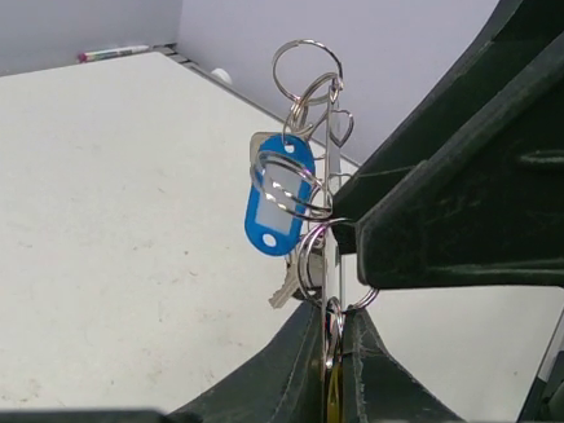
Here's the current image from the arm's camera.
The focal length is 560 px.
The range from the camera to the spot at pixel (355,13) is 776 mm.
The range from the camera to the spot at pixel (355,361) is 99 mm.
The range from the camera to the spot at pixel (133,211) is 580 mm.
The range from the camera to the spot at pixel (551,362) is 530 mm.
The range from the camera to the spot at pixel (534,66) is 100 mm.
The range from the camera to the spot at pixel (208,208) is 612 mm.
